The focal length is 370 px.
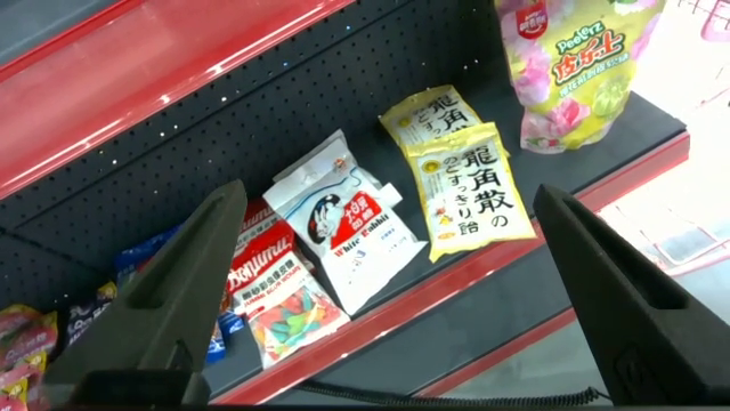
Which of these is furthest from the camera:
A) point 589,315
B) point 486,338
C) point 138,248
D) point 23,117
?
point 486,338

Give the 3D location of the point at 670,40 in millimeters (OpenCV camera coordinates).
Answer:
(668, -383, 821)

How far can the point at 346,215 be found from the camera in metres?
0.522

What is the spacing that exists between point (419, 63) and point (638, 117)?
1.051 feet

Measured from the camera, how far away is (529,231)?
464mm

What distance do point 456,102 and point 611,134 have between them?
220 millimetres

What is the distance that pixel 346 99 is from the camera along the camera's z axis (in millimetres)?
593

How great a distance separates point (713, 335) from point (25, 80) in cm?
22.6

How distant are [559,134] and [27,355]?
0.854m

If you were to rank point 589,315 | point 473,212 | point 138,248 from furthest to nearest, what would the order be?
point 138,248 → point 473,212 → point 589,315

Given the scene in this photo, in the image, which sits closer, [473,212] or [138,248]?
[473,212]

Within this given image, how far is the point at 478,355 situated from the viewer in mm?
795

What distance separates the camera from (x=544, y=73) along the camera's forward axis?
438 millimetres

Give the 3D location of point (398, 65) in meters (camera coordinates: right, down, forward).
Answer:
(0.053, -0.233, 0.586)

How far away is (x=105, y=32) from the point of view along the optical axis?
145 millimetres

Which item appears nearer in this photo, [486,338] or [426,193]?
[426,193]

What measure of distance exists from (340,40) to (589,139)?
368 millimetres

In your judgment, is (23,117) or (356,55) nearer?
(23,117)

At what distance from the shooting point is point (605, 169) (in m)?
0.500

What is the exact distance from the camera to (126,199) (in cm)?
56.0

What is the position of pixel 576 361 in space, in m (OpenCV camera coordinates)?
(0.471, 0.325, 0.838)

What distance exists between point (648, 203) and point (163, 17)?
105.0 centimetres

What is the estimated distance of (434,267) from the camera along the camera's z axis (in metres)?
0.497
